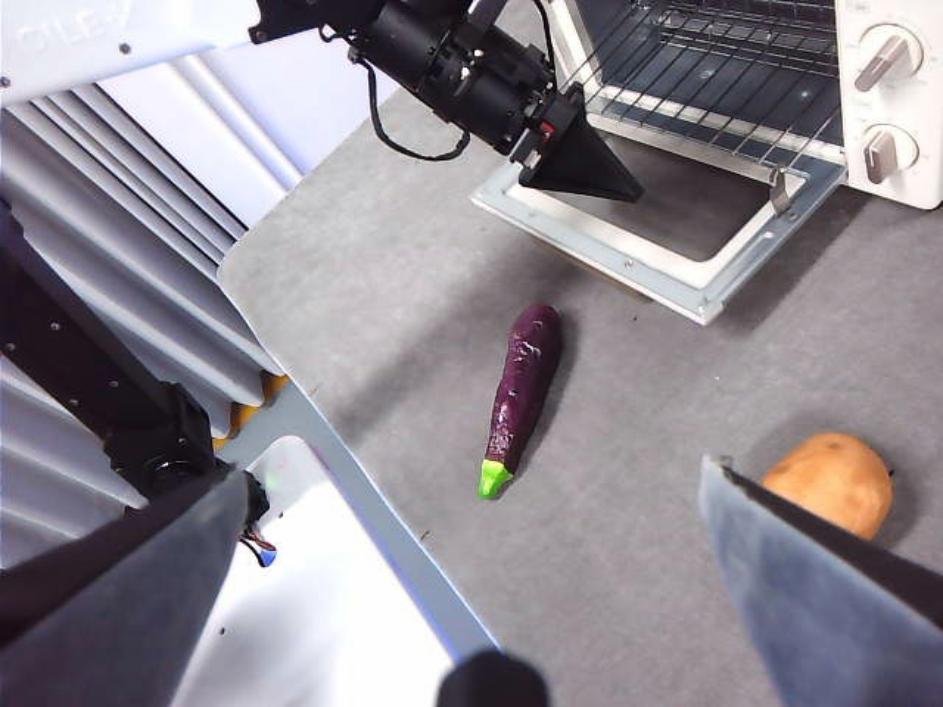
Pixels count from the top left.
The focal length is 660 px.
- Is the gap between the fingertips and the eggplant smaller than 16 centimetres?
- nope
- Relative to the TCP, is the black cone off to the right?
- yep
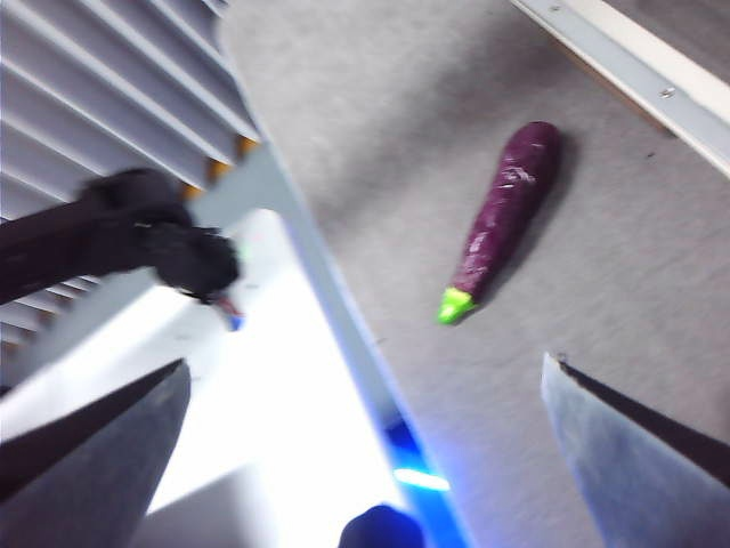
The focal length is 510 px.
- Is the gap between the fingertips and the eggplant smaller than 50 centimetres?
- yep
